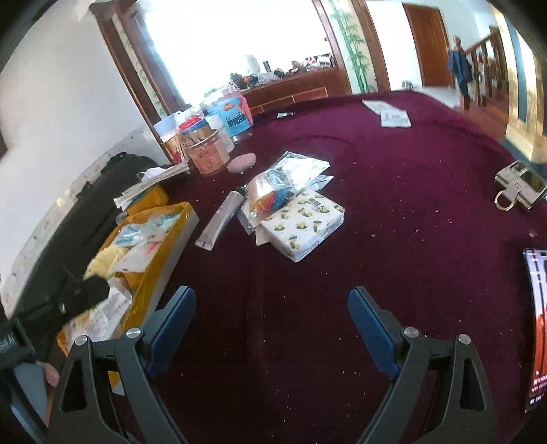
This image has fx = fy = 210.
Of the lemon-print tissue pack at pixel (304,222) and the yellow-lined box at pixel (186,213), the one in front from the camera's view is the lemon-print tissue pack.
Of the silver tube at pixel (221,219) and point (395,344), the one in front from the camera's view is point (395,344).
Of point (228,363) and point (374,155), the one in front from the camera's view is point (228,363).
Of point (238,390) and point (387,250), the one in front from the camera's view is point (238,390).
